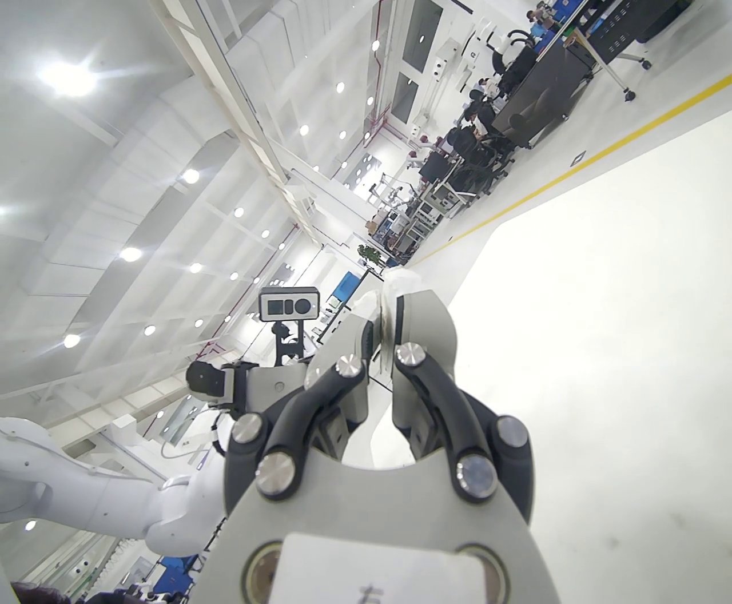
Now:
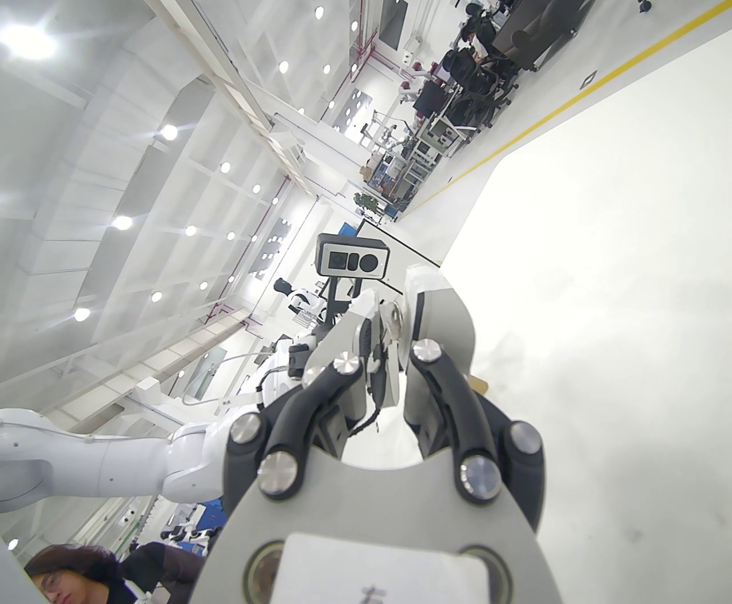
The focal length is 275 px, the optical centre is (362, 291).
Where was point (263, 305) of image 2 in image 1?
[256, 347]
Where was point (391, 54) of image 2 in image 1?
[401, 127]
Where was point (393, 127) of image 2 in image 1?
[399, 188]
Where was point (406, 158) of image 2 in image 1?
[409, 216]
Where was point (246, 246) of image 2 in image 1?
[247, 287]
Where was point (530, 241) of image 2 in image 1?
[522, 297]
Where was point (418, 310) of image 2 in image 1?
moved
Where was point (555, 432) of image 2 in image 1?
[546, 475]
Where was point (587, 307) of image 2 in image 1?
[573, 358]
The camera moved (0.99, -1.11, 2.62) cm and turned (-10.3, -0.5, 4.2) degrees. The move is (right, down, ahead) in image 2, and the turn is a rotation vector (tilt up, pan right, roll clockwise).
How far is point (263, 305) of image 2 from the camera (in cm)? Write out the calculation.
In image 1: (256, 347)
Lens distortion: small
Without the rotation = (256, 347) rotated by (10.3, 0.5, -4.2) degrees = (264, 304)
Parallax in x = 264 - 263 = 1 px, too small to triangulate
Depth by eye ~ 691.9 cm
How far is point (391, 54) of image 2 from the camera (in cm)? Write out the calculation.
In image 1: (401, 127)
Lens distortion: too large to triangulate
Depth by eye ~ 611.5 cm
